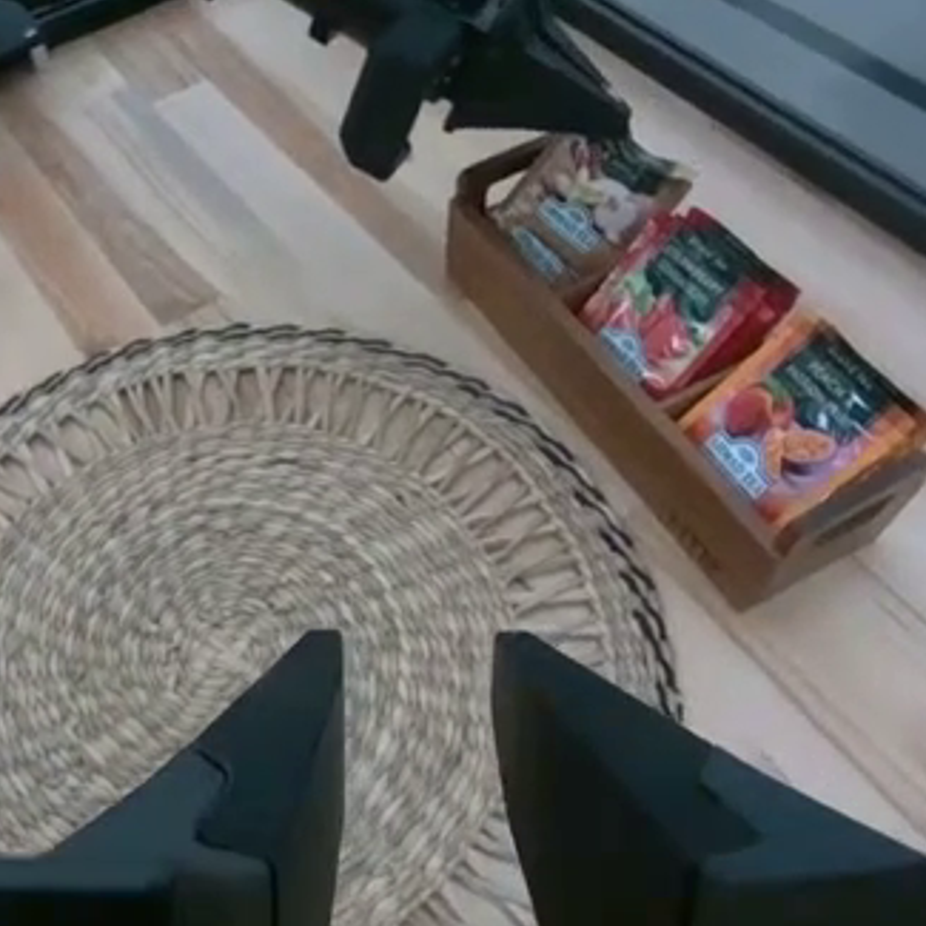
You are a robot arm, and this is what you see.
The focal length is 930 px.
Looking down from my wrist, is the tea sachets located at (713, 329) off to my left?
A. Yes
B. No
B
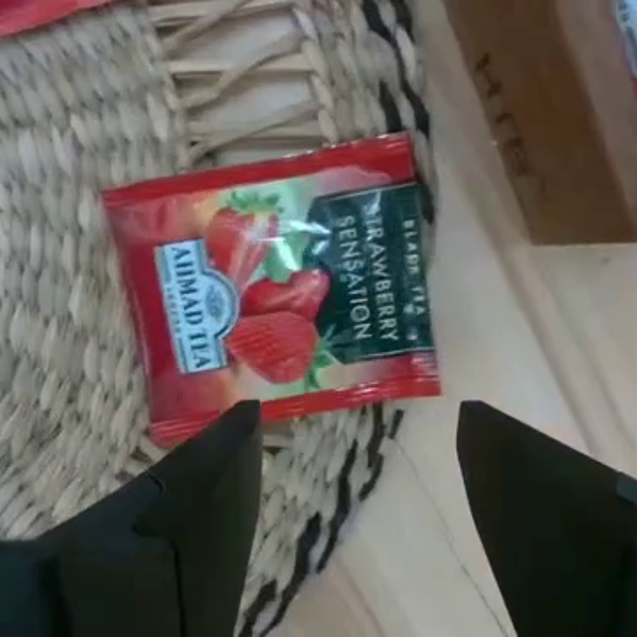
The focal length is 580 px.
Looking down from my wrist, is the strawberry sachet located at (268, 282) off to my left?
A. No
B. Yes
B
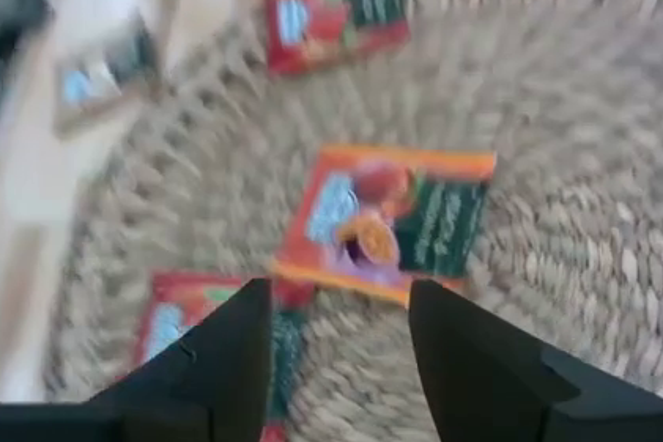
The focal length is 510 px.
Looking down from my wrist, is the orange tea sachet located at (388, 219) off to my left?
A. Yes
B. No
B
